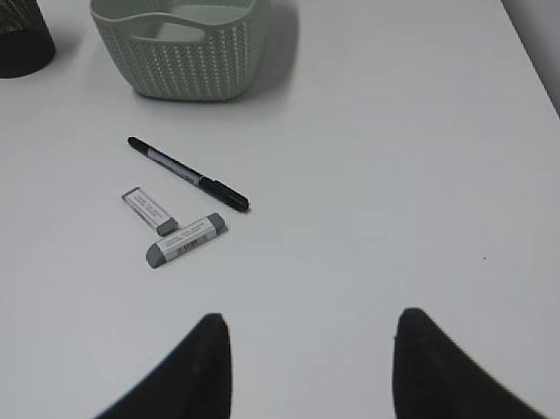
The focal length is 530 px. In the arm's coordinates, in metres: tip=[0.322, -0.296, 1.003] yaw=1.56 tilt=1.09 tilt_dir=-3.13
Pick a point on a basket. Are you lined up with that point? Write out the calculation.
Basket: pixel (175, 49)
Spot straight below the gripper: below the image
Gap right in the image ≈ -0.120 m
Gap up in the image ≈ 0.367 m
Image right, in the arm's axes = (cos(yaw), sin(yaw)) = (cos(1.56), sin(1.56)) = (0.011, 1.000)
Image up, in the arm's axes = (-sin(yaw), cos(yaw)) = (-1.000, 0.011)
Move = gap right · image right + gap up · image up = -0.120 · (0.011, 1.000) + 0.367 · (-1.000, 0.011) = (-0.368, -0.116) m
New position = tip + move = (0.322, -0.296) + (-0.368, -0.116) = (-0.046, -0.412) m
Distance to move = √((-0.368)² + (-0.116)²) = 0.386 m
Lined up (within 0.02 m)? 0.386 ≥ 0.02, so no
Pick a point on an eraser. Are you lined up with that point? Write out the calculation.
Eraser: pixel (149, 211)
Spot straight below the gripper: below the image
Gap right in the image ≈ -0.134 m
Gap up in the image ≈ 0.230 m
Image right, in the arm's axes = (cos(yaw), sin(yaw)) = (cos(1.56), sin(1.56)) = (0.011, 1.000)
Image up, in the arm's axes = (-sin(yaw), cos(yaw)) = (-1.000, 0.011)
Move = gap right · image right + gap up · image up = -0.134 · (0.011, 1.000) + 0.230 · (-1.000, 0.011) = (-0.231, -0.131) m
New position = tip + move = (0.322, -0.296) + (-0.231, -0.131) = (0.091, -0.427) m
Distance to move = √((-0.231)² + (-0.131)²) = 0.266 m
Lined up (within 0.02 m)? 0.266 ≥ 0.02, so no
